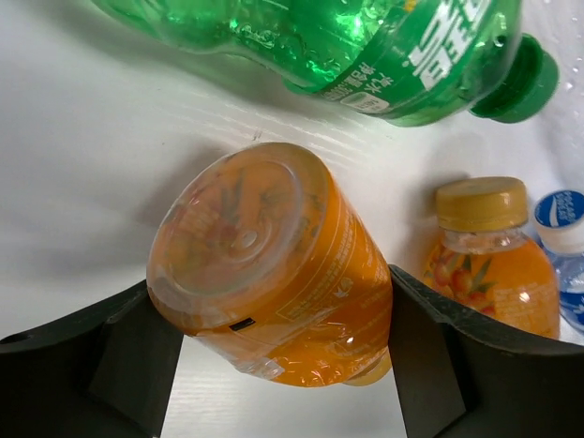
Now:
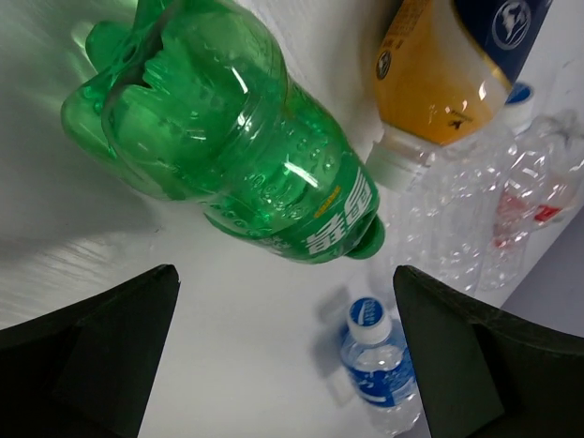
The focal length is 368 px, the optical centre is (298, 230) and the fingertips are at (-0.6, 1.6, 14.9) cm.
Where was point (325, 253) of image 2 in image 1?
[449, 85]
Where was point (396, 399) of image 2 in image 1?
out of view
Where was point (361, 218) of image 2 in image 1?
[493, 6]
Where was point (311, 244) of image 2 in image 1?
[421, 67]
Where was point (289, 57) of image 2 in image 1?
out of view
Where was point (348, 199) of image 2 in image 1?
out of view
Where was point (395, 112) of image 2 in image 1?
out of view
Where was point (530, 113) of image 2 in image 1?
out of view
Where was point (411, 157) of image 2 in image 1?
out of view
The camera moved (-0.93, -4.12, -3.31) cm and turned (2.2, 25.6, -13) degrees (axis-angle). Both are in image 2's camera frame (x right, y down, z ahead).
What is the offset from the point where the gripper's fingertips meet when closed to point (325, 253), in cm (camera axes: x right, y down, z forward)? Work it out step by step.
Match in image 1: (449, 85)
Lens distortion: small
Corrected for the turn = (449, 85) rotated by (-2.2, -25.6, 13) degrees = (301, 129)
Parallax in y = 129 - 253 = -124 px
Pixels from centre = 129 - 230 = -101 px
Depth = (focal length × move down - pixels from centre × move ahead) / parallax = (368 × (-4.12) - (-101) × (-3.31)) / (-124) = (-1516.16 - 334.31) / (-124) = -1850.47 / (-124) = 14.9 cm
Right of the camera = (x - centre x) × depth / focal length = (325 - 298) × 14.9 / 368 = 1.1 cm
Down from the camera = (y - centre y) × depth / focal length = (253 - 230) × 14.9 / 368 = 0.9 cm
From the fingertips = (right, down, depth) - fingertips = (1.1, 0.9, 14.9) - (-0.6, 1.6, 14.9) = (1.7, -0.7, 0.0) cm
Between the fingers? yes
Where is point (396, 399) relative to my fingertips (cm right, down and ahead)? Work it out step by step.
Match in image 1: out of view, so can't triangulate
Depth ≈ 30.8 cm
Right of the camera = (x - centre x) × depth / focal length = (396 - 298) × 30.8 / 368 = 8.2 cm
Down from the camera = (y - centre y) × depth / focal length = (399 - 230) × 30.8 / 368 = 14.1 cm
From the fingertips = (right, down, depth) - fingertips = (8.2, 14.1, 30.8) - (-0.6, 1.6, 14.9) = (8.8, 12.5, 15.9) cm
Between the fingers? no
